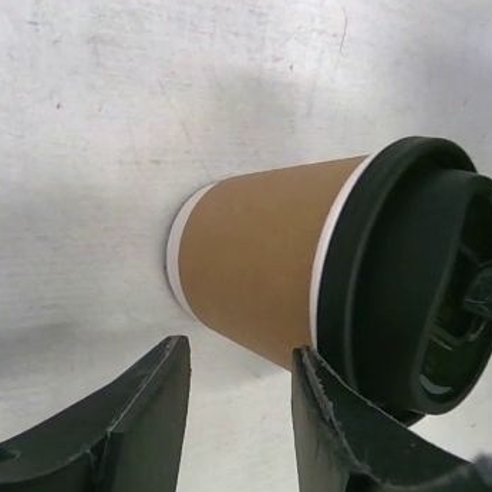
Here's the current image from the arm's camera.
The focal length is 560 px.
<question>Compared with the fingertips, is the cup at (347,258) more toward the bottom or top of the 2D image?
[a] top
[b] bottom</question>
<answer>[a] top</answer>
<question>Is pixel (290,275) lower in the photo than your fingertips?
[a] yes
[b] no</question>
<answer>[b] no</answer>
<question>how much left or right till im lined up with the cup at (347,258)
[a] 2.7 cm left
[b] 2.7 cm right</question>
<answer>[b] 2.7 cm right</answer>
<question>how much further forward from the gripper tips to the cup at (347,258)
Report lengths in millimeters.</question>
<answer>12 mm</answer>
